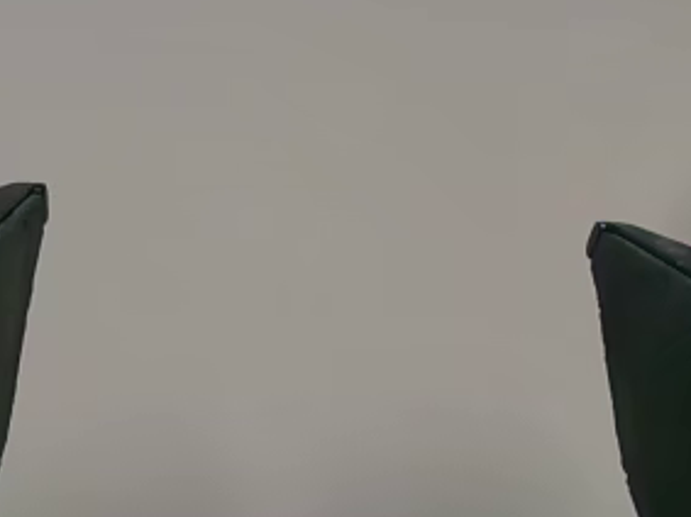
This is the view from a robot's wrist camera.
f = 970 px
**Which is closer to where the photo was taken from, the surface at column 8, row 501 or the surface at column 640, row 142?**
the surface at column 8, row 501

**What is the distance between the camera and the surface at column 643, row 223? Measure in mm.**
270 millimeters

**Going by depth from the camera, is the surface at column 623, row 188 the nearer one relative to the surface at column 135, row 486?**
no

